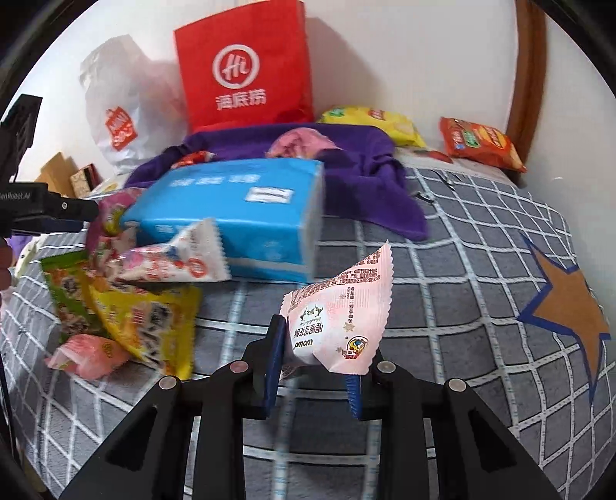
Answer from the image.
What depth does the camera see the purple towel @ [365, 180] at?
approximately 7.4 in
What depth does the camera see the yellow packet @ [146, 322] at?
approximately 4.3 in
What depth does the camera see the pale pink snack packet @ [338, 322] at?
approximately 3.2 in
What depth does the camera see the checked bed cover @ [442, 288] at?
approximately 5.9 in
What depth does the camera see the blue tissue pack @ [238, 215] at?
approximately 5.0 in
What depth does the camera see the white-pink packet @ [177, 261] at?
approximately 4.9 in
